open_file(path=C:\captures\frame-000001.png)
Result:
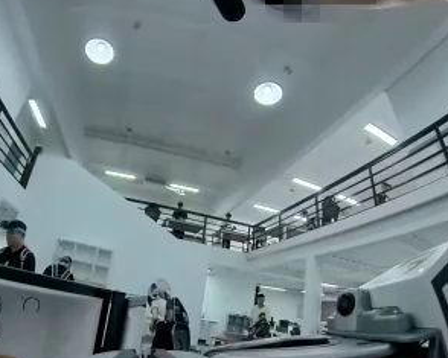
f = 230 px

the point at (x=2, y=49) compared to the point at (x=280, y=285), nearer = point at (x=2, y=49)
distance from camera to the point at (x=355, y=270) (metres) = 4.65
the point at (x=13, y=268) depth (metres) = 0.23
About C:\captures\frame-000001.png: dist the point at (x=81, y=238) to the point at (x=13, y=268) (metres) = 3.84
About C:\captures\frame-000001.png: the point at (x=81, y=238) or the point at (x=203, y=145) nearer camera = point at (x=81, y=238)
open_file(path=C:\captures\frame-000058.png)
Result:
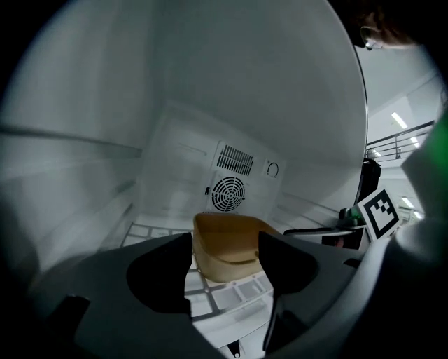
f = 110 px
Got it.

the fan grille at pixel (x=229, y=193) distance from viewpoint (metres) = 0.22
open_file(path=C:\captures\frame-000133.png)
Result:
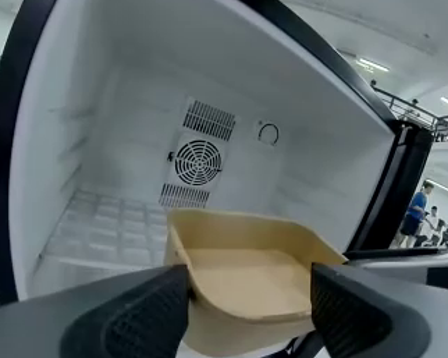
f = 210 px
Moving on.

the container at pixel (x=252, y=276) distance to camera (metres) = 0.15
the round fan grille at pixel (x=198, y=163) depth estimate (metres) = 0.35
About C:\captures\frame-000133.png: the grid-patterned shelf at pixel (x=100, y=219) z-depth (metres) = 0.25
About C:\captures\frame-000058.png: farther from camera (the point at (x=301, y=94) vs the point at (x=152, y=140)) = point at (x=152, y=140)
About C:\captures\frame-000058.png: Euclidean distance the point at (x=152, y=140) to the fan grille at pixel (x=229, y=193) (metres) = 0.17
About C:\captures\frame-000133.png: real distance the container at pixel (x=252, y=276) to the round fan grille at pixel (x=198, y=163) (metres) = 0.24
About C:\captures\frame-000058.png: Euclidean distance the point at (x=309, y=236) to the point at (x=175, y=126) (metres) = 0.28
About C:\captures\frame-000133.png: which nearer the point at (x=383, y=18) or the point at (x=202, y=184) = point at (x=202, y=184)
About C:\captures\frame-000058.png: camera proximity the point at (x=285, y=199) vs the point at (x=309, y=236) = point at (x=309, y=236)
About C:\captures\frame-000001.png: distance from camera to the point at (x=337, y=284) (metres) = 4.93
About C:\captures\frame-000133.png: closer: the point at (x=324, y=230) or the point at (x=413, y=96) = point at (x=324, y=230)
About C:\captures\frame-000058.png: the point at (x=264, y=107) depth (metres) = 0.12
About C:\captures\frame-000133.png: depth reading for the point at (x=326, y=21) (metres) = 4.09
